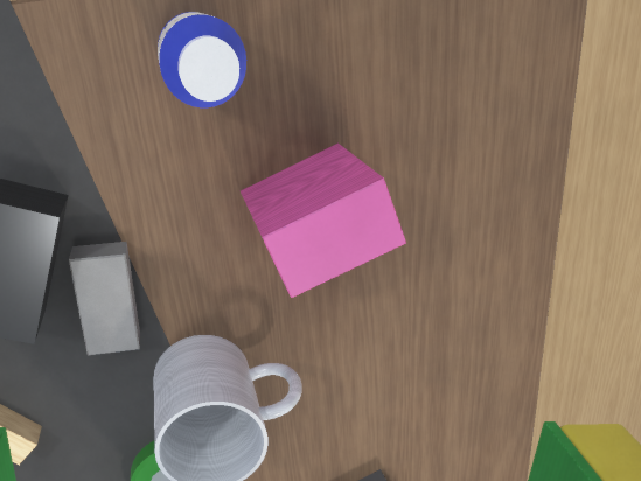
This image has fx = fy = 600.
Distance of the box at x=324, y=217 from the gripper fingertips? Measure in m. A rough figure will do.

0.26 m

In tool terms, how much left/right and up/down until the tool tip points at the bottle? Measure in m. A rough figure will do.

left by 0.02 m / up by 0.06 m

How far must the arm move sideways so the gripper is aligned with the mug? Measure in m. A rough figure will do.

left by 0.03 m

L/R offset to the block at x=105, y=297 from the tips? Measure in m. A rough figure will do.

left by 0.10 m

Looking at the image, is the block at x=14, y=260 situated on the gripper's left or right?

left

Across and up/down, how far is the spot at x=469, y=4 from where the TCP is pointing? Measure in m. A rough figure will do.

right by 0.16 m / up by 0.08 m

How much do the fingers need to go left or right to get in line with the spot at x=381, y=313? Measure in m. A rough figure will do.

right by 0.12 m

